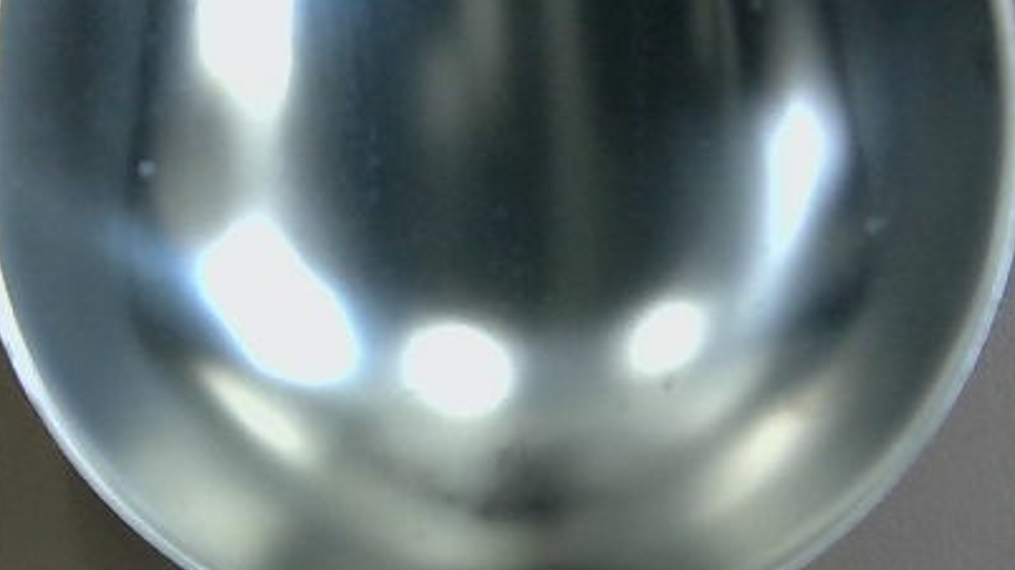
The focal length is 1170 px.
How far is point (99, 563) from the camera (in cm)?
16.1
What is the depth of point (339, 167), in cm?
12.4
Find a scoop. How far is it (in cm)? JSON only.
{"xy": [498, 203], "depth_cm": 12.7}
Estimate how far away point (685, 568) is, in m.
0.12
